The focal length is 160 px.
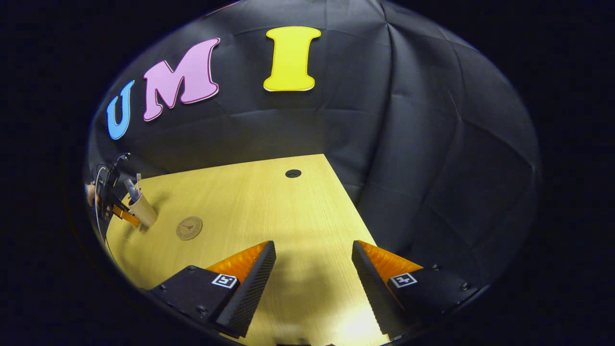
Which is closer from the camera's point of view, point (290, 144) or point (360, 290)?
point (360, 290)

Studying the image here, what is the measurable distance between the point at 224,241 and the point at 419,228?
2.205ft

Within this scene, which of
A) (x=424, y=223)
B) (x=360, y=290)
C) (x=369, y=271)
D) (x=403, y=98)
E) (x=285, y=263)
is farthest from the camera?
(x=424, y=223)

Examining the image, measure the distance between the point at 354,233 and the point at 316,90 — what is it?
1.617 ft

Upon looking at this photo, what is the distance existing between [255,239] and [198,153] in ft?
1.61

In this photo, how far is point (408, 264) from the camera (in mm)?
80

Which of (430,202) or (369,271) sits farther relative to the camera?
(430,202)

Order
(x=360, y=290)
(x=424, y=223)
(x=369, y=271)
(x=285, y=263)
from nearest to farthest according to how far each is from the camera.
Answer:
(x=369, y=271) < (x=360, y=290) < (x=285, y=263) < (x=424, y=223)

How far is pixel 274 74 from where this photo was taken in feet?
1.23

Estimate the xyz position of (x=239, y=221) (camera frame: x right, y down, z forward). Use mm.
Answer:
(-168, 122, 338)

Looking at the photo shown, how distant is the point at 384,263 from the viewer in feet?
0.30

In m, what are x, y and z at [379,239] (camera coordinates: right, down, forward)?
(0.347, 0.346, 0.642)

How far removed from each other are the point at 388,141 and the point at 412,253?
22.62 inches

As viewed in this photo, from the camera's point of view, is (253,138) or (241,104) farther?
(253,138)

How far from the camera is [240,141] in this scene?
0.53 metres

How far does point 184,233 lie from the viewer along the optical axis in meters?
0.28

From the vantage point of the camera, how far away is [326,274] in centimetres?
22.0

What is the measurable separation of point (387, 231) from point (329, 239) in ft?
1.53

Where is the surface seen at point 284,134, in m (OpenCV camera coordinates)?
(-0.091, -0.180, 0.551)

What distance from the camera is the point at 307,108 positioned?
489 mm

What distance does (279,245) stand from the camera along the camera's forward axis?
0.28 m

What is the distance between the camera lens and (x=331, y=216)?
1.137 feet

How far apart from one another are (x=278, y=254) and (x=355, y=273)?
15.1 centimetres
